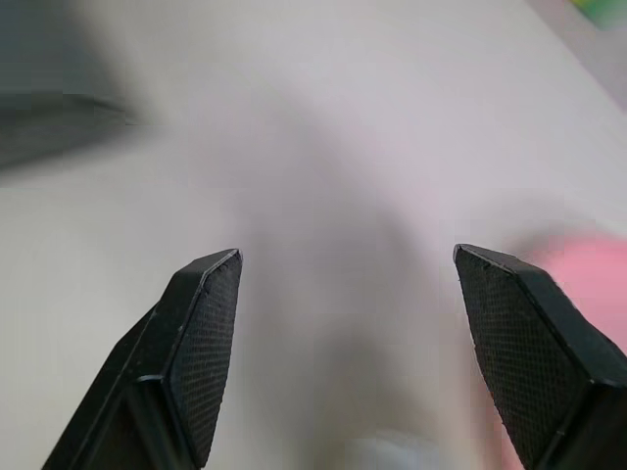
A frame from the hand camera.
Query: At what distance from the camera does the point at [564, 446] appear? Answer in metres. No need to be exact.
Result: about 0.06 metres
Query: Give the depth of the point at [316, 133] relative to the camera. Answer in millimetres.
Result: about 204 millimetres
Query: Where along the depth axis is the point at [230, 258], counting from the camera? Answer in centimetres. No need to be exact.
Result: about 9 centimetres
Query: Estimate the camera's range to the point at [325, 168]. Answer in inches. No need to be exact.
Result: about 8 inches
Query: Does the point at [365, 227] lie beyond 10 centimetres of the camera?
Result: yes
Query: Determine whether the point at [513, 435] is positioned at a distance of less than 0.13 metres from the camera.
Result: yes
